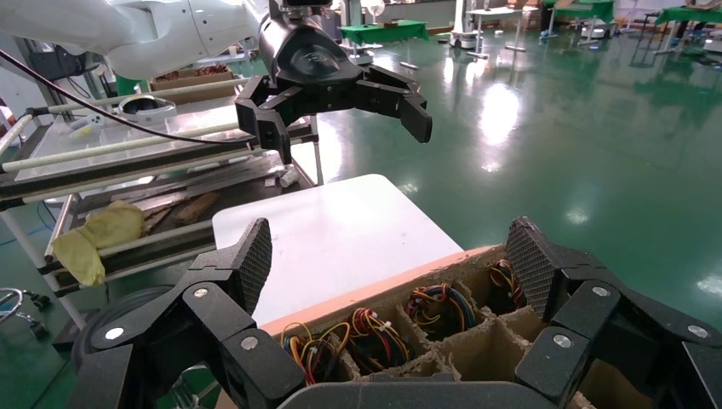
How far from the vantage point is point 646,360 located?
9.1 centimetres

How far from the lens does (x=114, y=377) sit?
0.239 feet

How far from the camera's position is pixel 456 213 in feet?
6.78

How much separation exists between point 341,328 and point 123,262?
4.153 feet

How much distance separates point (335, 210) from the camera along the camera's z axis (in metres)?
1.08

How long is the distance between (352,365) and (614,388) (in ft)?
0.95

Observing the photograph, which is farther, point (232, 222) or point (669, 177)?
point (669, 177)

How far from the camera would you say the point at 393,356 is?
0.39 meters

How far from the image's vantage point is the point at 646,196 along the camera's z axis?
2.14 meters

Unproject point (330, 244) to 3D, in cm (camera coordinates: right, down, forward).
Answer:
(-8.4, 9.3, 95.3)

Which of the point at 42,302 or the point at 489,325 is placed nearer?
the point at 489,325

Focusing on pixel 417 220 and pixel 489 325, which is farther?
pixel 417 220

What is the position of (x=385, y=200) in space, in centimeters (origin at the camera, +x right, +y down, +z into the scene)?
(6.5, -2.4, 111.9)

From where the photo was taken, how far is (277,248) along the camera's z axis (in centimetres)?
94.7

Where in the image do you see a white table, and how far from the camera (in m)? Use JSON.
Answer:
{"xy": [340, 231], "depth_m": 0.997}

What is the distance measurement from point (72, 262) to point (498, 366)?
1.45 metres

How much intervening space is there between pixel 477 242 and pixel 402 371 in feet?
5.13

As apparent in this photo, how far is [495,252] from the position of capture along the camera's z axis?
1.684 ft
